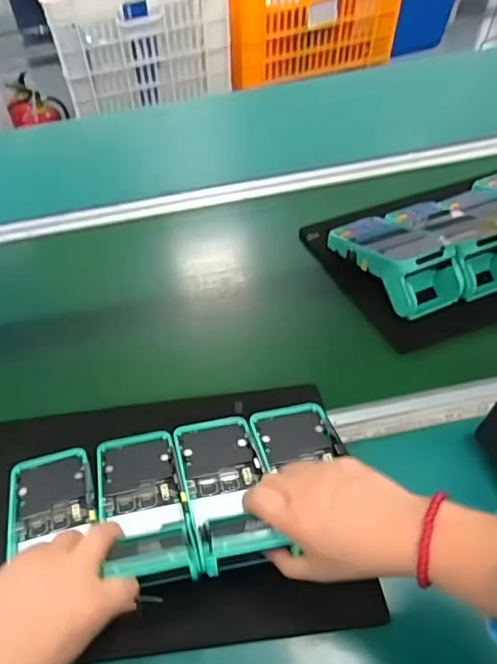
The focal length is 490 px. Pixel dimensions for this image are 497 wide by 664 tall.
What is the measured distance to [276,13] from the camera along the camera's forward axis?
169.0cm

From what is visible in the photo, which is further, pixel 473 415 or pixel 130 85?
pixel 130 85

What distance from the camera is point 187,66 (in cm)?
157.1

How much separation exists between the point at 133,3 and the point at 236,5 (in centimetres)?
31.7

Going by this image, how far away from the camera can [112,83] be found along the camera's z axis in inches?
60.44

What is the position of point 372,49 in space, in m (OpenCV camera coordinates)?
(0.346, -0.797, 1.783)

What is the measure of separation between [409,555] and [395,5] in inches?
69.75

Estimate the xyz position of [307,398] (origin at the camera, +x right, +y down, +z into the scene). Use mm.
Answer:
(58, 78, 523)

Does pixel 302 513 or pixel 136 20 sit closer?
pixel 302 513

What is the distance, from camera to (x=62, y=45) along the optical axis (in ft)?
4.746

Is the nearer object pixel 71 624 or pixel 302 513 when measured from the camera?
pixel 71 624

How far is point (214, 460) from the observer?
0.446 meters

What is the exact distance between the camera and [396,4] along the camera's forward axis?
1.718 metres

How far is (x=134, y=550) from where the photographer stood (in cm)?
31.6

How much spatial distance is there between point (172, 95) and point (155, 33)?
14.5 cm

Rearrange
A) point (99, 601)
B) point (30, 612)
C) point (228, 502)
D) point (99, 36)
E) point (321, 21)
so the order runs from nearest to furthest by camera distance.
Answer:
1. point (30, 612)
2. point (99, 601)
3. point (228, 502)
4. point (99, 36)
5. point (321, 21)

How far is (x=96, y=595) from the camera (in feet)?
0.939

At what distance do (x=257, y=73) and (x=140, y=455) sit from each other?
1561 millimetres

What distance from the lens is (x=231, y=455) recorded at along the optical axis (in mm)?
450

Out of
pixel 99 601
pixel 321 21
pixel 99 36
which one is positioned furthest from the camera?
pixel 321 21

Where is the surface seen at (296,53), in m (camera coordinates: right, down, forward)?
(0.118, -0.786, 1.748)

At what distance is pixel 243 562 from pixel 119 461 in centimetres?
15.9

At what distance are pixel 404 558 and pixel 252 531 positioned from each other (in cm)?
10.0
